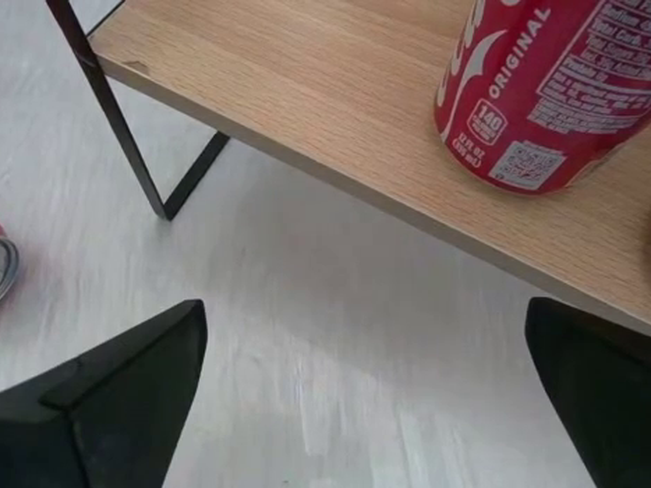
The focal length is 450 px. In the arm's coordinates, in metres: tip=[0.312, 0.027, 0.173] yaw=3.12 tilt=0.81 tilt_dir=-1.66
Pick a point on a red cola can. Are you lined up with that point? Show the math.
Red cola can: at (570, 69)
Spot straight below the gripper: (322, 410)
Gap right in the picture ≈ 0.051 m
Gap up in the picture ≈ 0.062 m
Picture right, in the arm's axes = (cos(yaw), sin(yaw)) = (cos(3.12), sin(3.12)) = (-1.000, 0.022)
Picture up, in the arm's axes = (-sin(yaw), cos(yaw)) = (-0.022, -1.000)
Move = gap right · picture right + gap up · picture up = 0.051 · (-1.000, 0.022) + 0.062 · (-0.022, -1.000) = (-0.052, -0.061) m
New position = tip + move = (0.312, 0.027) + (-0.052, -0.061) = (0.260, -0.034) m
Length of the move = √((-0.052)² + (-0.061)²) = 0.080 m
Lined up (within 0.02 m)? 0.080 ≥ 0.02, so no
